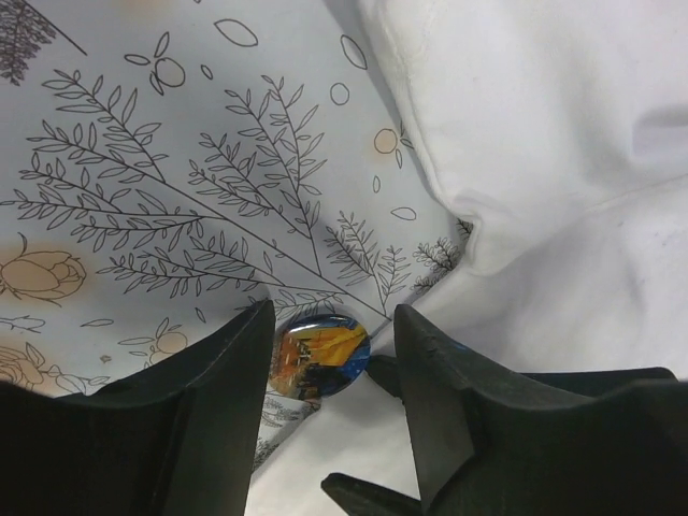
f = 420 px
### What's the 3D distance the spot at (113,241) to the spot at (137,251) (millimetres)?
7 mm

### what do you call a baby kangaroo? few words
A joey

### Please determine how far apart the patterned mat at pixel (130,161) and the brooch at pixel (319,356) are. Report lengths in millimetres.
98 mm

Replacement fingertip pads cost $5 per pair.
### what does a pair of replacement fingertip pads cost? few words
$5 per pair

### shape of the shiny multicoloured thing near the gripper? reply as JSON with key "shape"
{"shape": "oval"}

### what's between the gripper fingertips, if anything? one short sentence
A small glossy item with blue and orange-yellow colouring is between the fingertips.

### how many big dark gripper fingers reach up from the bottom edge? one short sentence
There are two gripper fingers.

